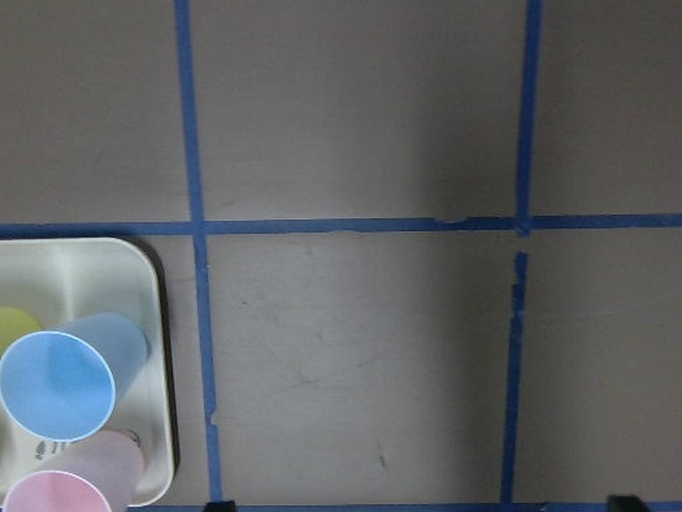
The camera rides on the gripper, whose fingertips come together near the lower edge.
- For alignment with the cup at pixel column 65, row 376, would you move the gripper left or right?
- left
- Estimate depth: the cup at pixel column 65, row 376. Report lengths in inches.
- 16.8 in
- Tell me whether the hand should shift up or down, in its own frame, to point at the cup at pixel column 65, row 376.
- down
